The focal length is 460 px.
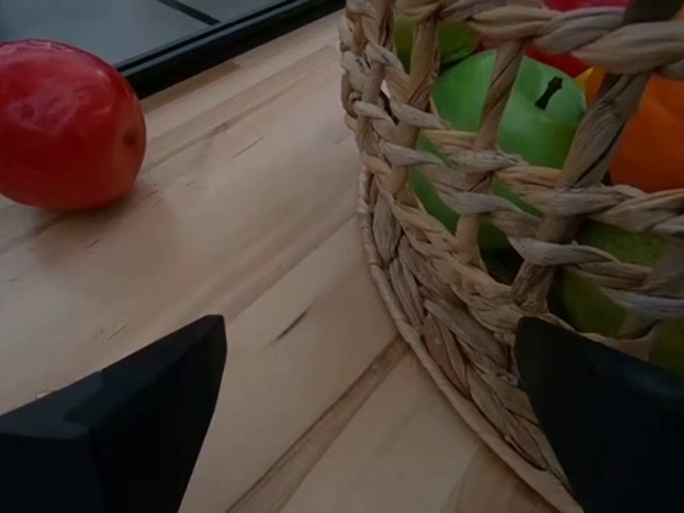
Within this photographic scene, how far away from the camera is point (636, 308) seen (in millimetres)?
98

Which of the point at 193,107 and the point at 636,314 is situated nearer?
the point at 636,314

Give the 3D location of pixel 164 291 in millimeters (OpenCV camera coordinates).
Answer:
(-79, 16, 205)

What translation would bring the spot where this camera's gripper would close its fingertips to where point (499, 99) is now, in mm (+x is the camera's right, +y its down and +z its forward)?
(28, -58, 1)

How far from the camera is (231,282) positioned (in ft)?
0.691

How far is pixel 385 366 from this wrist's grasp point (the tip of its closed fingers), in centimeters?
8.2

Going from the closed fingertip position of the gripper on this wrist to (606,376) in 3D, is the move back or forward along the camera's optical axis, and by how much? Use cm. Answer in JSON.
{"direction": "back", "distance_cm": 3.2}

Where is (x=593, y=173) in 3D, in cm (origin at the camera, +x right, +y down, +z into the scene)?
(5.2, -1.7, 9.6)

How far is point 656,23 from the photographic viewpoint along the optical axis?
3.04 inches

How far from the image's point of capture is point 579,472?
85mm

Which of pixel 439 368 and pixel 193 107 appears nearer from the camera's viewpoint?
pixel 439 368

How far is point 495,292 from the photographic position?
0.132 meters

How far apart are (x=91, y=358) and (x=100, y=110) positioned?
0.352 feet

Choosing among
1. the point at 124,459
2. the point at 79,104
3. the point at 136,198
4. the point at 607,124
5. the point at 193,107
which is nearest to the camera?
the point at 124,459

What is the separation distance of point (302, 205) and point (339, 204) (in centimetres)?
2.0

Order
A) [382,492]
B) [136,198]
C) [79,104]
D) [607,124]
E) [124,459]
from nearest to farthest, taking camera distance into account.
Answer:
1. [124,459]
2. [607,124]
3. [382,492]
4. [79,104]
5. [136,198]

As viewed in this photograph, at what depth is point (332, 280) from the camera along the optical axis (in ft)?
0.704

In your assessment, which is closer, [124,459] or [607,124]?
[124,459]

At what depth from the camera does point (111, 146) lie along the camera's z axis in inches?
8.19

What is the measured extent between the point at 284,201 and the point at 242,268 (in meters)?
0.050

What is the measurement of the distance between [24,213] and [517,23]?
24.2cm

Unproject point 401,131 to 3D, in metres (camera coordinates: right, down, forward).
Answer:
(0.018, -0.038, 0.142)

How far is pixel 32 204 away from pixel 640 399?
0.242 meters

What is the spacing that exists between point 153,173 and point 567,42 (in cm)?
22.6

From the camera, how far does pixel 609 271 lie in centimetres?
10.2

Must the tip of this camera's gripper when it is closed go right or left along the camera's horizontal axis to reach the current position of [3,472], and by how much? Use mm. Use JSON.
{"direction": "left", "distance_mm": 42}

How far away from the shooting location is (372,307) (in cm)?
20.6
